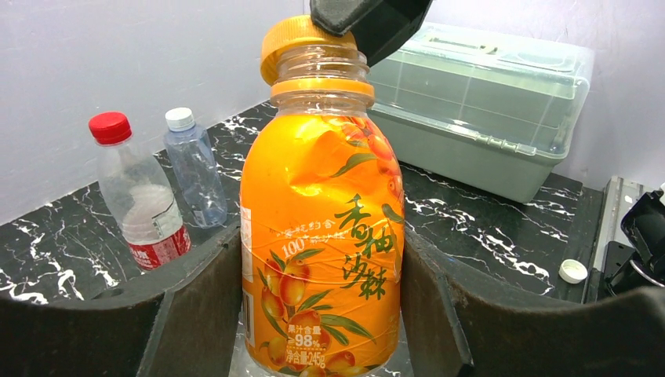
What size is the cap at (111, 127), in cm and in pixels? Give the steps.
Actual size ≈ 3.2 cm
Endpoints: (92, 134), (128, 122)
Size in pixels = √((128 − 92)² + (134 − 122)²) = 38 px
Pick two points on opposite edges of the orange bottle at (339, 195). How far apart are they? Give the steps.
Actual size ≈ 5.6 cm
Endpoints: (240, 197), (402, 194)
Size in pixels = √((402 − 240)² + (197 − 194)²) = 162 px
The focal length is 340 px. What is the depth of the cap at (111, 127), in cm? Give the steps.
Depth = focal length × actual size ÷ size in pixels = 340 × 3.2 ÷ 38 = 28.6 cm
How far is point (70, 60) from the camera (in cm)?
51.2
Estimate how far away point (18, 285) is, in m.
0.432
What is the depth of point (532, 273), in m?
0.458
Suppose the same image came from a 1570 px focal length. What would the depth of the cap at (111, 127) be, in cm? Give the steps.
Depth = focal length × actual size ÷ size in pixels = 1570 × 3.2 ÷ 38 = 132.2 cm
